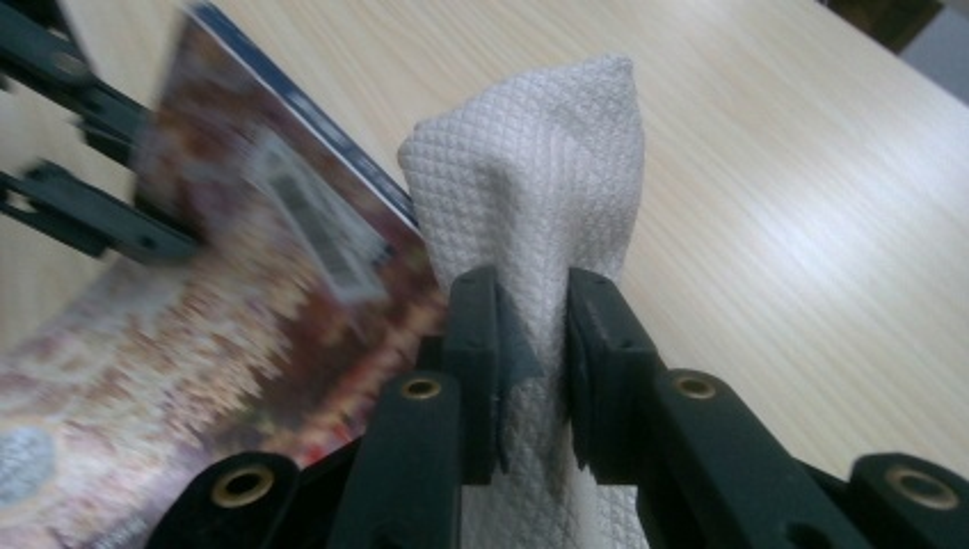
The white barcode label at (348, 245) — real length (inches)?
I'd put the white barcode label at (348, 245) at 1.9 in.
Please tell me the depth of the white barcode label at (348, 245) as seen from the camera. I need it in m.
About 0.127 m.
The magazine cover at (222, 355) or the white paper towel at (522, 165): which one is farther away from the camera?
The magazine cover is further.
